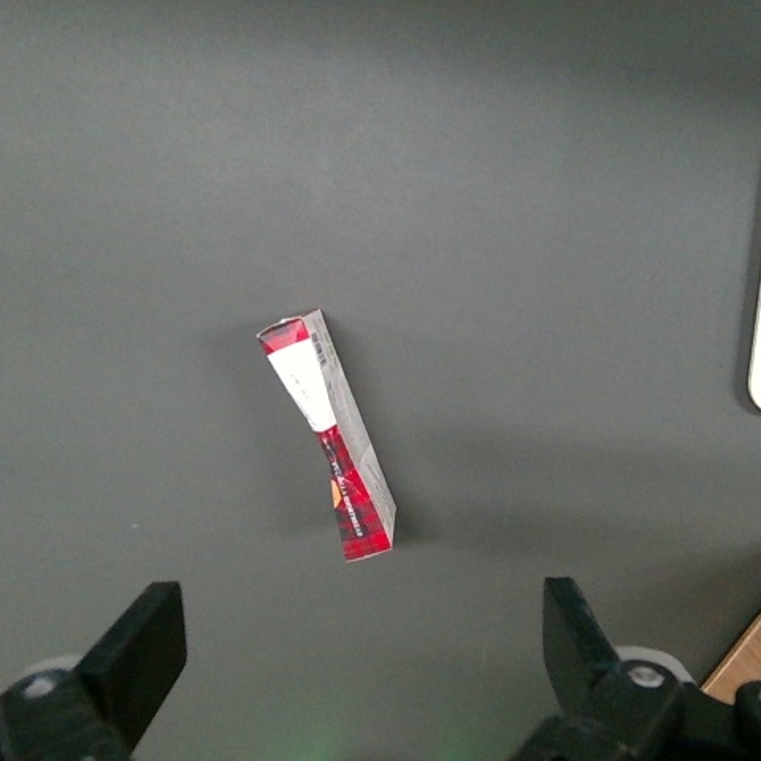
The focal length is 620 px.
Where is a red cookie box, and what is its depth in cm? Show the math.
Pixel: (330, 436)
Endpoints: (287, 318), (381, 554)
Size in the image = √((381 − 287)² + (554 − 318)²) = 254 px
True size ≈ 21.4 cm
Depth = focal length × true size ÷ size in the image = 620 × 21.4 ÷ 254 = 52.2 cm
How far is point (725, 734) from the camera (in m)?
0.096
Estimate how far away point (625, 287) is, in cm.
56.8
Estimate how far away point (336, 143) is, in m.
0.557
